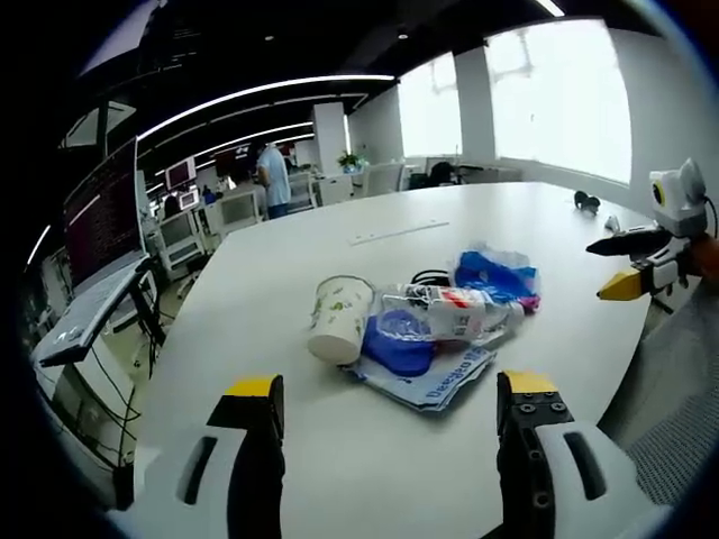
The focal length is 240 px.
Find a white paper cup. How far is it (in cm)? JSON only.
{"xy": [336, 319], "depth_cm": 22.5}
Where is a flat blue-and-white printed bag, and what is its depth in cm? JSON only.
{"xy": [431, 380], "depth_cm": 21.5}
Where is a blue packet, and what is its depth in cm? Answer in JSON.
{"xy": [494, 277], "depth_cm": 32.3}
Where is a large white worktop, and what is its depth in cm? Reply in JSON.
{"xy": [336, 240], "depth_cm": 62.0}
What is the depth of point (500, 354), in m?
0.238
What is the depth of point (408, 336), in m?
0.247
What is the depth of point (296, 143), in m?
5.149
